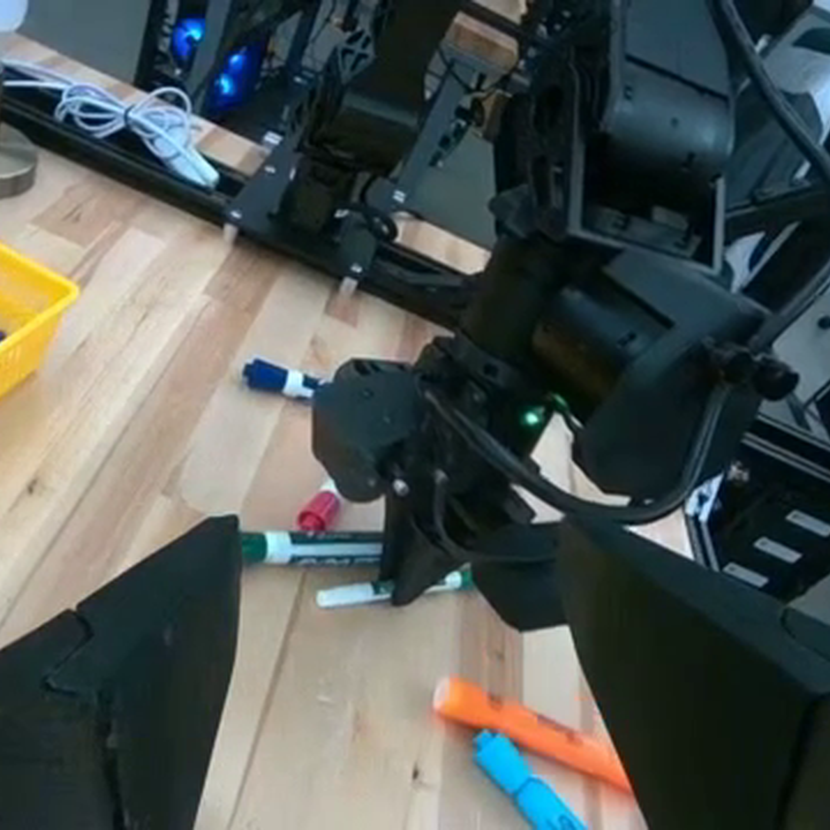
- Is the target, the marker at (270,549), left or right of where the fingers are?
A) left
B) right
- A)
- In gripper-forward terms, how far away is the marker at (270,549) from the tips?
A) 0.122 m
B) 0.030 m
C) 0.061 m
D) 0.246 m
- D)
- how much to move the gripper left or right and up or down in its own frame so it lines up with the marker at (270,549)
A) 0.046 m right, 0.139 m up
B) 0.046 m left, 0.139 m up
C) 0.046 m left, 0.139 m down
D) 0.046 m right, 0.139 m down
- C)
